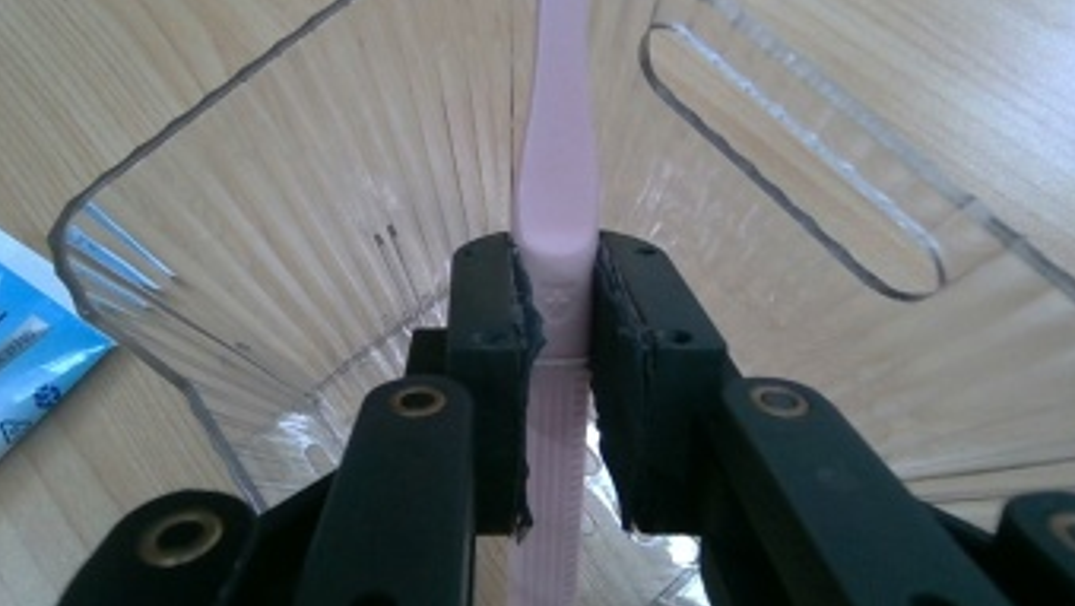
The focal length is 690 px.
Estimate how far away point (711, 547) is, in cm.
7.5
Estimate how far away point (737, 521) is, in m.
0.069
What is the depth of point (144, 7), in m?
0.244
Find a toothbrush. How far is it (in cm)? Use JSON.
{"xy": [556, 166], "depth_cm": 9.2}
